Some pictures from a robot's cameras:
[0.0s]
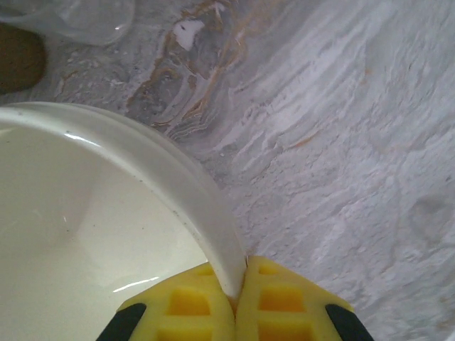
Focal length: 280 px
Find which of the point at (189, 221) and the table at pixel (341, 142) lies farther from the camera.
the table at pixel (341, 142)
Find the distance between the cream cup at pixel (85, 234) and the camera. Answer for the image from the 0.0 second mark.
12.4 centimetres
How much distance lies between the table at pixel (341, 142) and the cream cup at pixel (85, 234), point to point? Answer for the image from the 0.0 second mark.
16.9 centimetres
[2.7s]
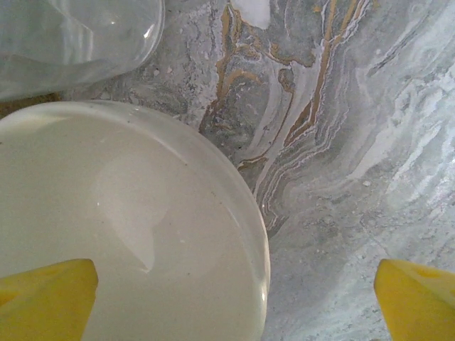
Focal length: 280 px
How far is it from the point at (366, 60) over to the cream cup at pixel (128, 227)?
14.5 centimetres
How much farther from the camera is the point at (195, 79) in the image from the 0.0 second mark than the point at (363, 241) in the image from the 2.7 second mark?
7.1 centimetres
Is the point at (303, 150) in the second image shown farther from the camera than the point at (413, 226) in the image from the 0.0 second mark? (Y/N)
N
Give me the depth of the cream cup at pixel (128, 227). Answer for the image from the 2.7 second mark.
16.0 centimetres
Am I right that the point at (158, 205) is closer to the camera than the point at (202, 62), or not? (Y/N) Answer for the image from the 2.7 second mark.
N
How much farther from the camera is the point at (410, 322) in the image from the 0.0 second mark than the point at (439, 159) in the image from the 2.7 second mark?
10.5 centimetres
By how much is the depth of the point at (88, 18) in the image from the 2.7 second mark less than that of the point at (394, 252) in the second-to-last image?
7.7 centimetres
